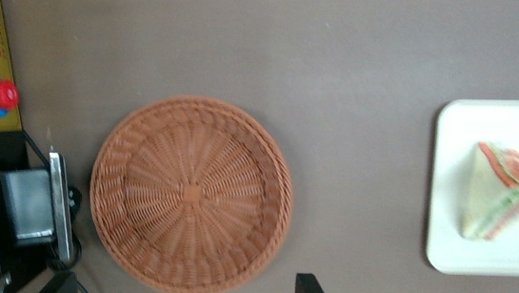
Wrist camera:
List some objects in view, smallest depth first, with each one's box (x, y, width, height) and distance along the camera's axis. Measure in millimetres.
1. white square plate: [427, 100, 92, 176], 551 mm
2. sandwich: [461, 142, 58, 99], 563 mm

